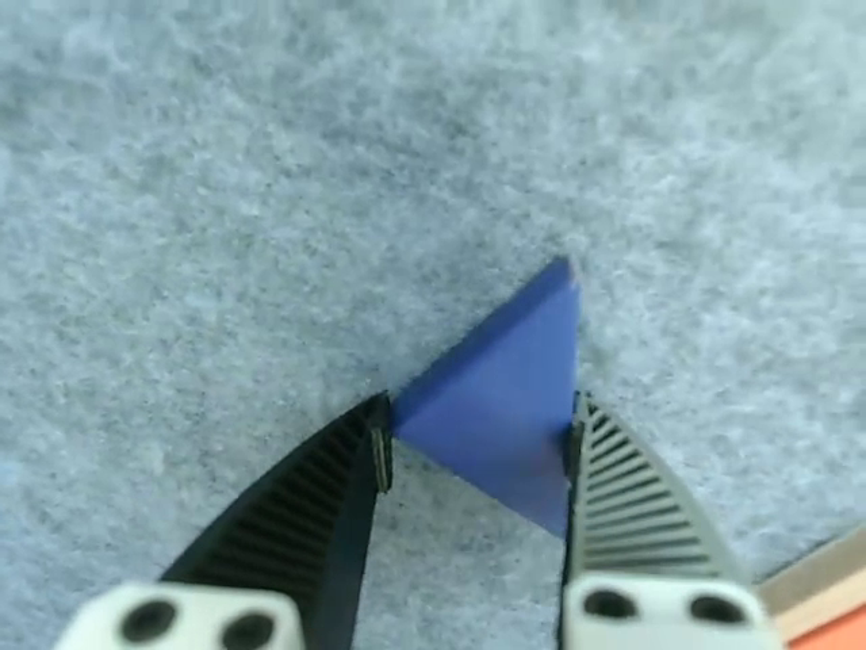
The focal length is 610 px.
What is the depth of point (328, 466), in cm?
10.4
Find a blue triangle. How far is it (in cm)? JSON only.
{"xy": [489, 412], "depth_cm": 10.8}
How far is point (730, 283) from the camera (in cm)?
9.2
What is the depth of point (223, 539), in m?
0.09
